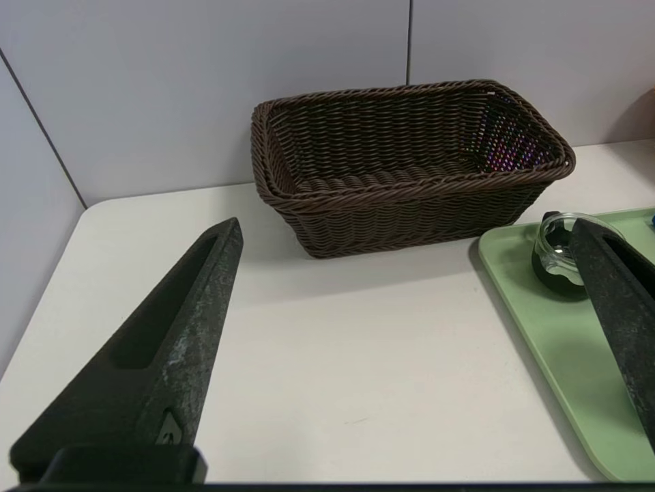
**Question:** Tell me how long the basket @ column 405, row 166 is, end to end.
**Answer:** I make the basket @ column 405, row 166 about 11.4 inches.

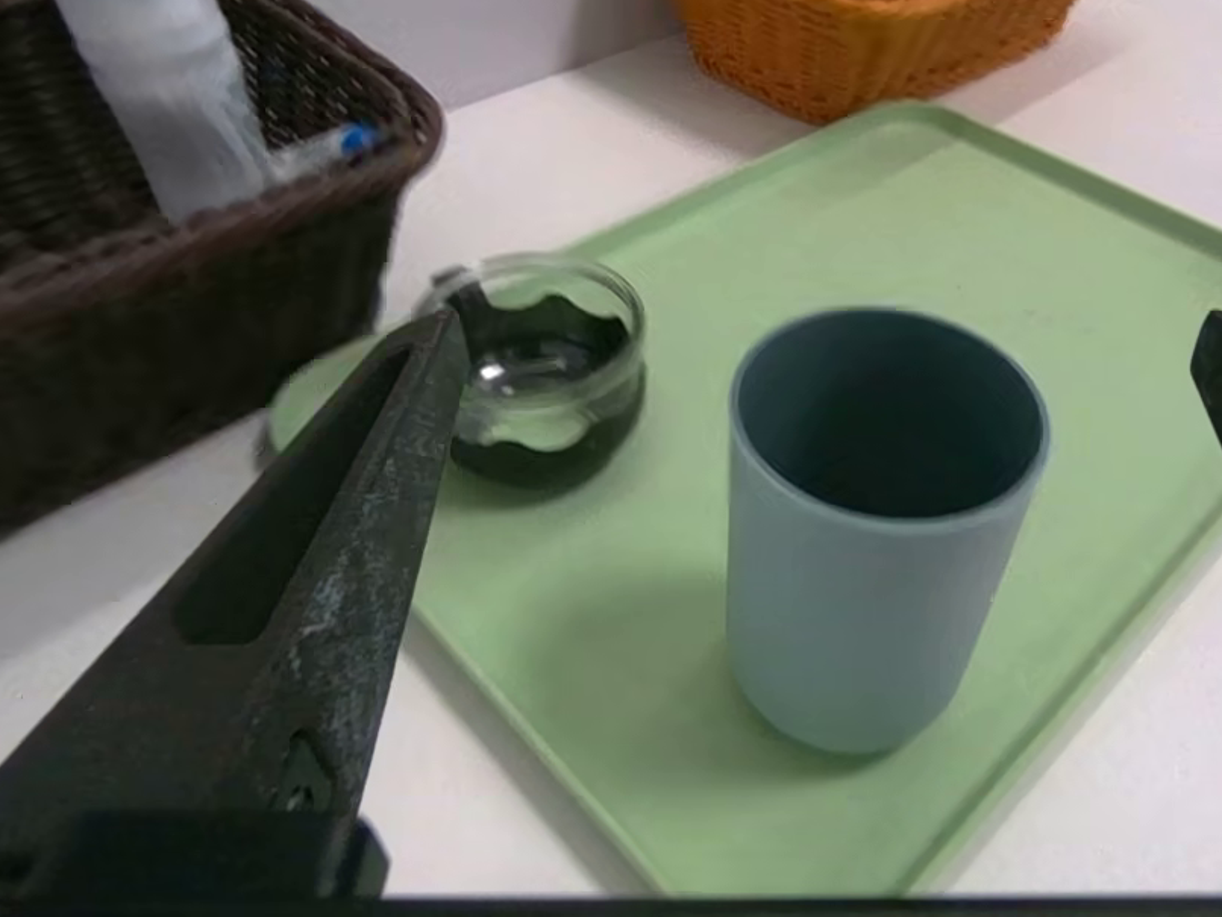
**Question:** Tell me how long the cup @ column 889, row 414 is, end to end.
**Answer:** I make the cup @ column 889, row 414 about 4.5 inches.

